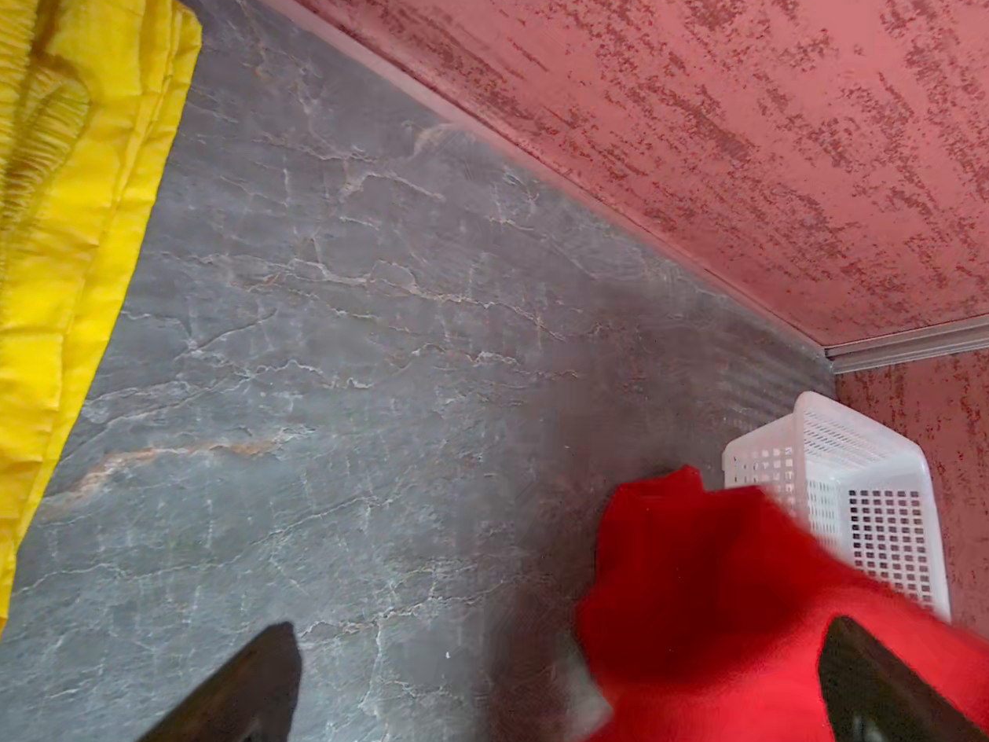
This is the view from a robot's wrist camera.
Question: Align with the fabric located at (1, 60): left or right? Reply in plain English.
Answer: It's left for the fabric located at (1, 60).

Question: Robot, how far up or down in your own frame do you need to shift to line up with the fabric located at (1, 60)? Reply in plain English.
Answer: 8.9 cm up in the tool frame.

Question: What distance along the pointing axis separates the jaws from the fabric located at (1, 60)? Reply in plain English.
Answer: Approximately 17.8 cm.

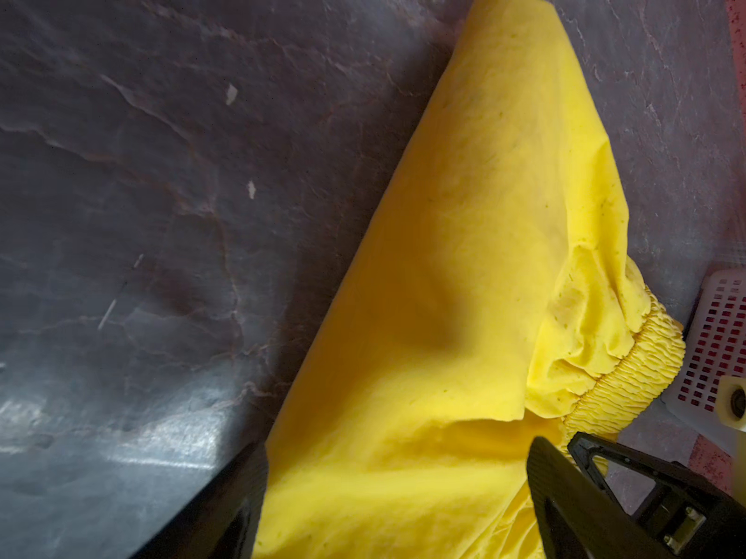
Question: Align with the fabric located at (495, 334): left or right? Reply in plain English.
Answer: It's right for the fabric located at (495, 334).

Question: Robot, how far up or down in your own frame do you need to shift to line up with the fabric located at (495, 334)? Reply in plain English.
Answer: 1.4 cm up in the tool frame.

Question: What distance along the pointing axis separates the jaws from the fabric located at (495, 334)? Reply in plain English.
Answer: Approximately 3.9 cm.

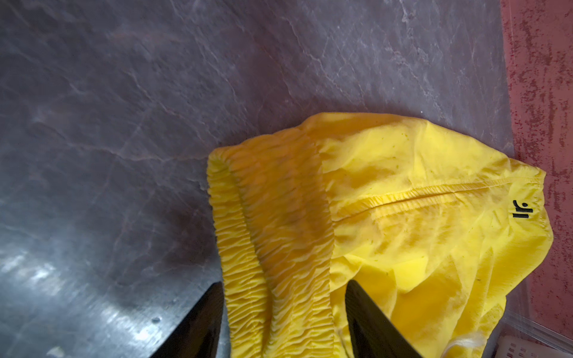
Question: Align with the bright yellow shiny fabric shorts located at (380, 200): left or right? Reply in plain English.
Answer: It's right for the bright yellow shiny fabric shorts located at (380, 200).

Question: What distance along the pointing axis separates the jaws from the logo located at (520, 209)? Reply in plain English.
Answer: Approximately 18.7 cm.

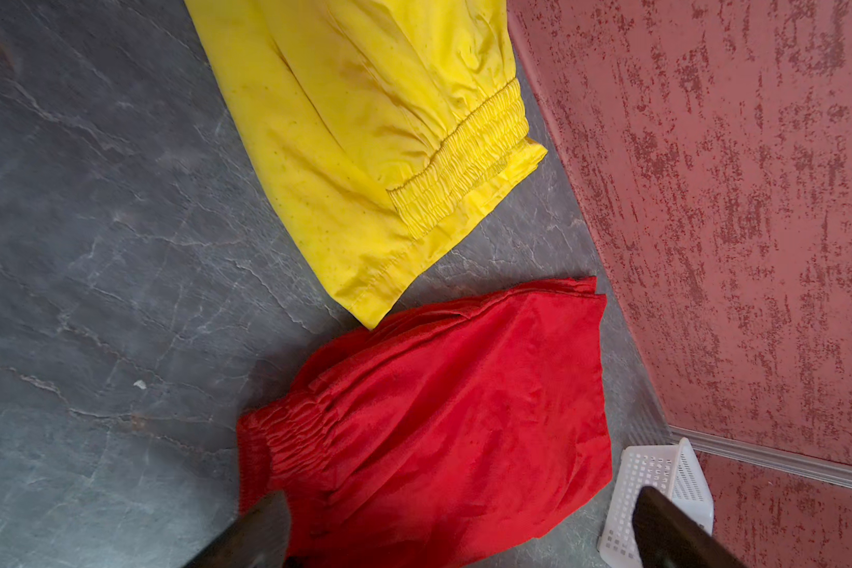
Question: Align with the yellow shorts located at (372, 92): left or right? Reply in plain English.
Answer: It's left for the yellow shorts located at (372, 92).

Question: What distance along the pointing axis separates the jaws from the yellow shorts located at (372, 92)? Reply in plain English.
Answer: Approximately 22.3 cm.

